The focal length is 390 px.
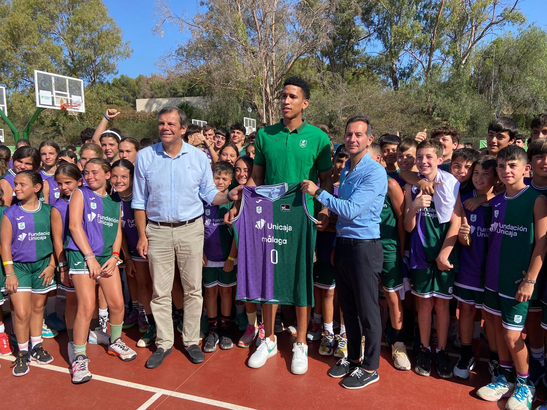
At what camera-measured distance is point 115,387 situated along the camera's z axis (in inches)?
142

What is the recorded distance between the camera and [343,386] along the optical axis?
11.7 ft

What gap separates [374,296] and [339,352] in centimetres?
91

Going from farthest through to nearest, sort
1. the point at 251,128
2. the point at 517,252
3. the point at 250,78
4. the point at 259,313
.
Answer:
the point at 251,128 > the point at 250,78 > the point at 259,313 > the point at 517,252

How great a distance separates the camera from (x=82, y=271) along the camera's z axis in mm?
3833

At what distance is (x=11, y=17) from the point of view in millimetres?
35881

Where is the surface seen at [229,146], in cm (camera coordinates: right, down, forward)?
(-60, -80, 535)

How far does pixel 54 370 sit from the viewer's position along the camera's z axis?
3.91 metres

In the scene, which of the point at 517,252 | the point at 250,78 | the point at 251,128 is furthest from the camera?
the point at 251,128

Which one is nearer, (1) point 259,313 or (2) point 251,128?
(1) point 259,313

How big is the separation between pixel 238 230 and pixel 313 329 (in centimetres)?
155

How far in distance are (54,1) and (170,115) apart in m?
43.8

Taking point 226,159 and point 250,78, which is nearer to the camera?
point 226,159

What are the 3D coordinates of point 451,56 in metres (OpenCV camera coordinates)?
(13.56, -11.33, 29.84)

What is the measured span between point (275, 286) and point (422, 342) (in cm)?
155

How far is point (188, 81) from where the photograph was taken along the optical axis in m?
30.0

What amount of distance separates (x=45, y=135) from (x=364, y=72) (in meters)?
31.0

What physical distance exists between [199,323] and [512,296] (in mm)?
2974

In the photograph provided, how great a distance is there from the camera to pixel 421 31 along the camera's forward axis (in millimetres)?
31292

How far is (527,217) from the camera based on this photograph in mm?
3220

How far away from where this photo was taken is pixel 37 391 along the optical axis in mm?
3559

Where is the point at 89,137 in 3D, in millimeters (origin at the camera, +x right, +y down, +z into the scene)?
(-3707, -1361, 7904)

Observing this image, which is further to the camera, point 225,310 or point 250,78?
point 250,78
